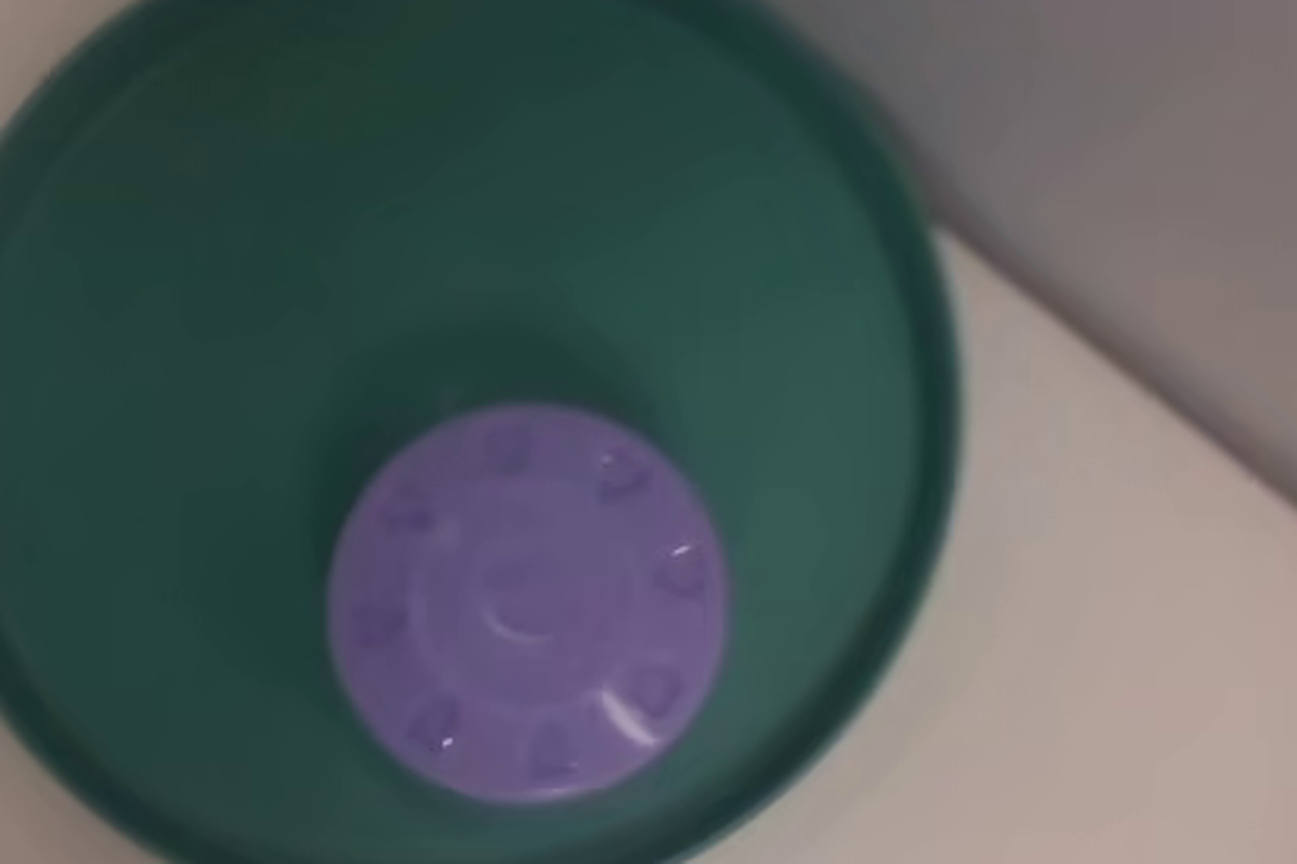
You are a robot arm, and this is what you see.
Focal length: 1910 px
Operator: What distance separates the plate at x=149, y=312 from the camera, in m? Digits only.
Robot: 0.42
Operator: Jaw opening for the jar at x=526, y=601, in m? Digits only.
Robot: 0.08
